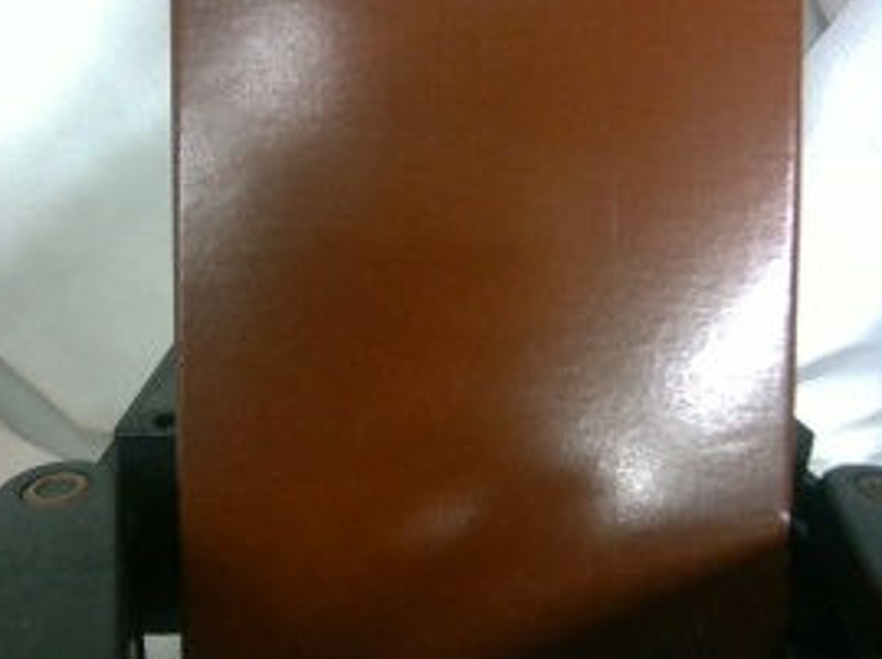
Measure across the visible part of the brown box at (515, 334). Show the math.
Actual span ~ 6.0 cm
Edge pixels: (178, 334), (791, 334)
Span in pixels = 791 - 178 = 613 px
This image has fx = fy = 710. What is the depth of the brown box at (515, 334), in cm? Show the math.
Distance = focal length * actual span / span in pixels = 710 * 6.0 / 613 = 6.9 cm
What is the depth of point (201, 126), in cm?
7.0
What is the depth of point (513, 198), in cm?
6.9
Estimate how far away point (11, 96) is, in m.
0.154
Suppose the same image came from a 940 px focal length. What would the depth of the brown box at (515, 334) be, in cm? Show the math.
Distance = focal length * actual span / span in pixels = 940 * 6.0 / 613 = 9.2 cm
